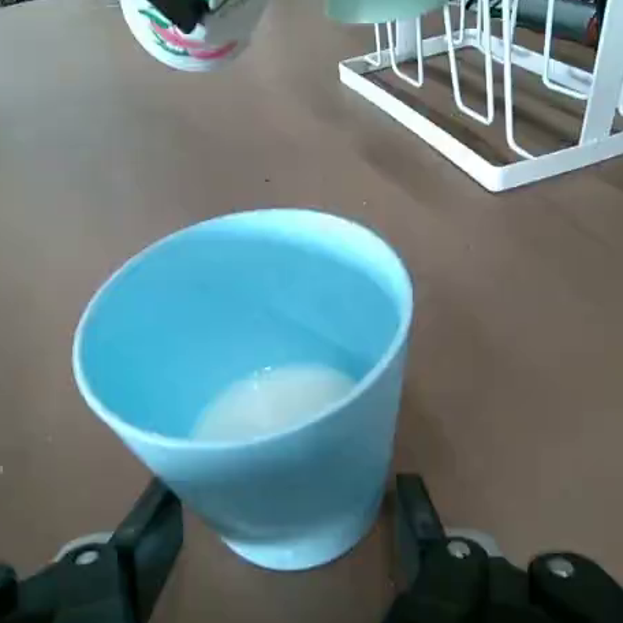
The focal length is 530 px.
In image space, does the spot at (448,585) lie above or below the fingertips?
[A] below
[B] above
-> A
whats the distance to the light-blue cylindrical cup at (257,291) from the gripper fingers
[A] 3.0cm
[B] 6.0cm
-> B
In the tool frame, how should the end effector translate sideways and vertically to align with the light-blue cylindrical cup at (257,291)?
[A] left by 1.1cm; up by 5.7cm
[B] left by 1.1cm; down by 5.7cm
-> A
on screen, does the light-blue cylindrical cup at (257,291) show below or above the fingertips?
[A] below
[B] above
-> B
